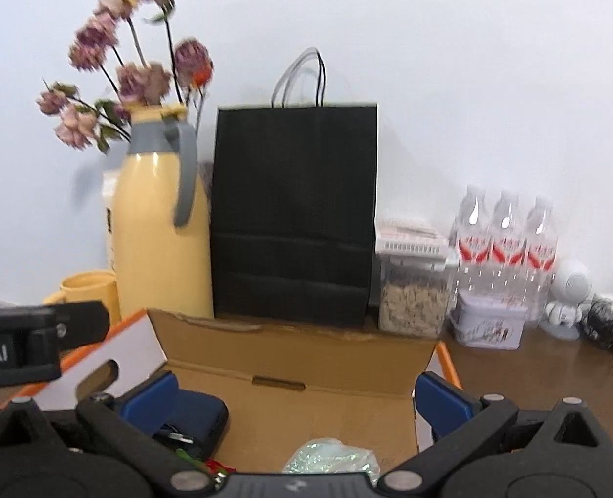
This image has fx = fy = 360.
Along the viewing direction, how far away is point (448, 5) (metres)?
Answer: 0.502 metres.
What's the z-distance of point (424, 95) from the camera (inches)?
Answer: 21.8 inches.
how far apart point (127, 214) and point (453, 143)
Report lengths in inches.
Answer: 20.1 inches.
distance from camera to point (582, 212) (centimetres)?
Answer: 52.0 centimetres.
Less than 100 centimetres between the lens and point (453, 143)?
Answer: Yes.
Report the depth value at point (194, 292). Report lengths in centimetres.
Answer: 46.9 centimetres.
